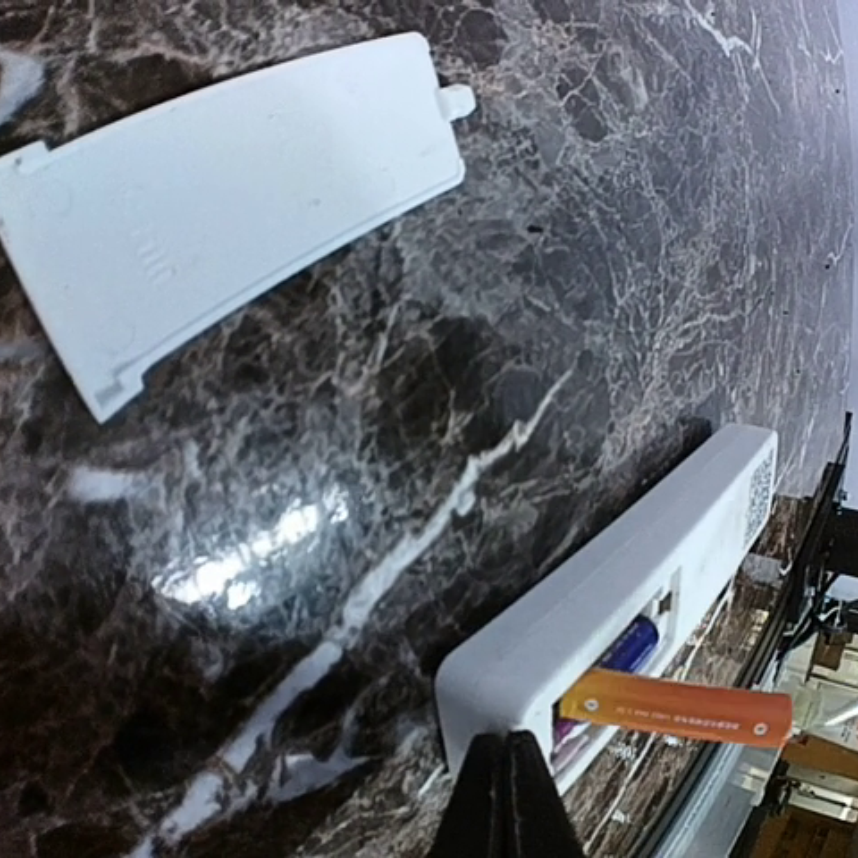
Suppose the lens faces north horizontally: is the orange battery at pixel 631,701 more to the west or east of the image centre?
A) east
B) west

A

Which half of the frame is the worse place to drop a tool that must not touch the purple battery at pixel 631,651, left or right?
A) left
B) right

B

